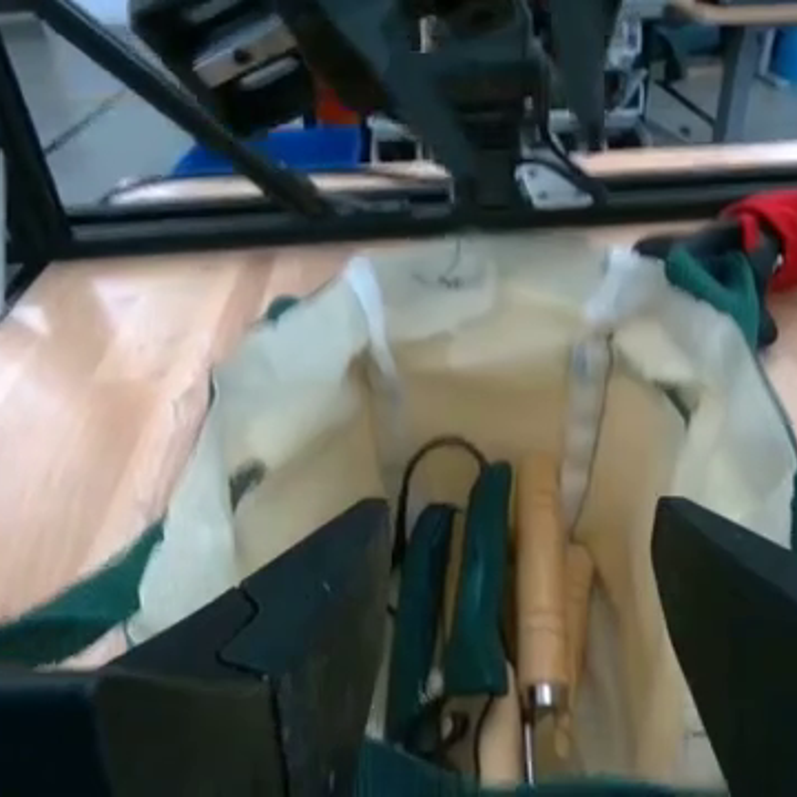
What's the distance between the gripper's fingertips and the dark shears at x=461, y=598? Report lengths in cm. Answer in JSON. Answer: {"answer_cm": 13.4}
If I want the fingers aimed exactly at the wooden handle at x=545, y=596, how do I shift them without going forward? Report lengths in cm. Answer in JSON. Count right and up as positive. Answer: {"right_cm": 2.2, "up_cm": -9.2}
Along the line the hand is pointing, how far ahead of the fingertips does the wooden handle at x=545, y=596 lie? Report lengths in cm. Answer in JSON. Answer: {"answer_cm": 11.1}
